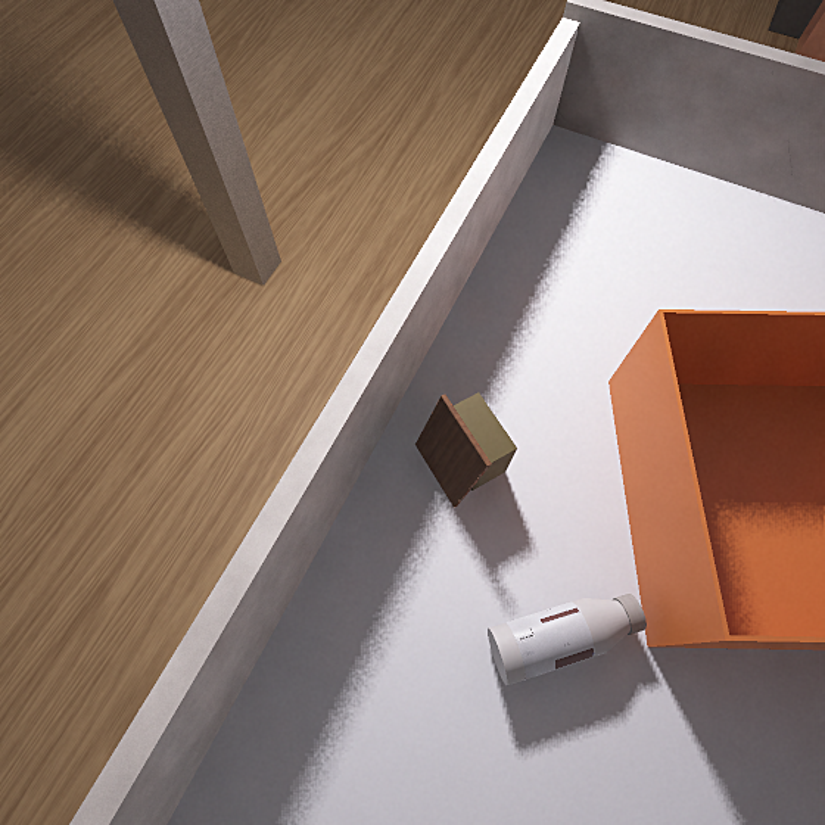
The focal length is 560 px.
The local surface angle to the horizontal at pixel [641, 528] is 90°.
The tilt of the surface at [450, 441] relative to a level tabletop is 73°.
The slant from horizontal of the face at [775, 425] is 0°.
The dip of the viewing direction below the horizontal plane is 65°.
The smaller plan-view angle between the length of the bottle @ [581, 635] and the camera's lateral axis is 16°.
